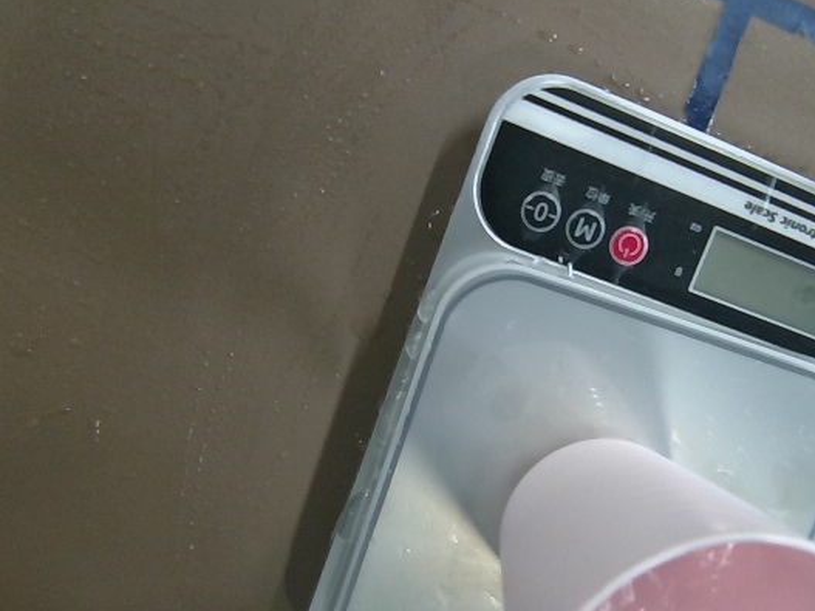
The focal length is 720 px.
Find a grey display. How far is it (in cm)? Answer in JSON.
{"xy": [747, 276], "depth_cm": 22.6}
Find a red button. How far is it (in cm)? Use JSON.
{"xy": [627, 245], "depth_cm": 21.8}
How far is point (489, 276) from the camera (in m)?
0.199
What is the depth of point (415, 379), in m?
0.201
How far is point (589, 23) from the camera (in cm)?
22.4
